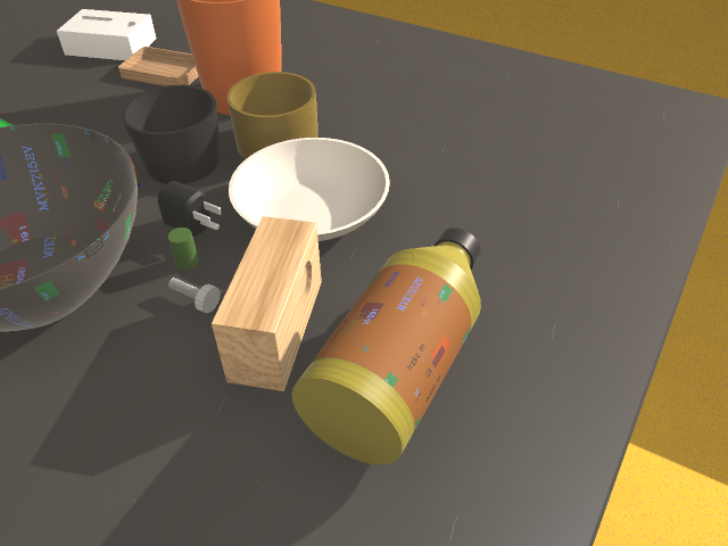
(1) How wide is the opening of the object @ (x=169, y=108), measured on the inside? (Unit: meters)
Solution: about 0.071 meters
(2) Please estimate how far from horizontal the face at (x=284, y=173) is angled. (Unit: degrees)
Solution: about 36 degrees
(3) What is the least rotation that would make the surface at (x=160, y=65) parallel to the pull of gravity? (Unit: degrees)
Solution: about 90 degrees
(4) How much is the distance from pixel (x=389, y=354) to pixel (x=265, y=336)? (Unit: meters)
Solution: about 0.076 meters
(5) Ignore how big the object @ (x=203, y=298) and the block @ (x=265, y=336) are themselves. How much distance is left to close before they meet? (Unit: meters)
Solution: about 0.027 meters
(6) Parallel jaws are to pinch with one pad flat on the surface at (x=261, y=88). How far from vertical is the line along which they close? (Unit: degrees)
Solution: about 90 degrees
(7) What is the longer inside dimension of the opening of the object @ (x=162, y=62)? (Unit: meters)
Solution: about 0.074 meters
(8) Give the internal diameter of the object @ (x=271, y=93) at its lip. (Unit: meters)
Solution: about 0.070 meters
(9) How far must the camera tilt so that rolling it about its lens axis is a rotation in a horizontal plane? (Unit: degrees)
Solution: about 45 degrees
